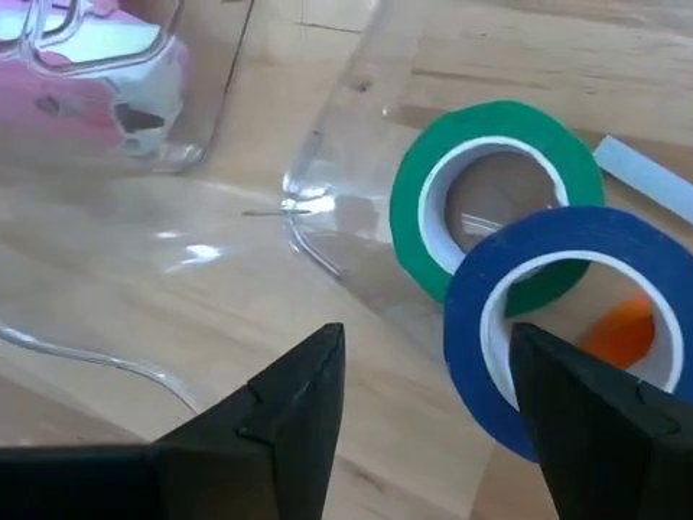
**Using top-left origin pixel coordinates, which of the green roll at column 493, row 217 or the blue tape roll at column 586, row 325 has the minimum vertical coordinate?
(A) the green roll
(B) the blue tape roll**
A

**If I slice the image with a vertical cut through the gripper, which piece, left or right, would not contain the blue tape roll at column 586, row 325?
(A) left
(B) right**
A

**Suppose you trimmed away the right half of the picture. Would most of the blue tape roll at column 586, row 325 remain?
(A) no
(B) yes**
A

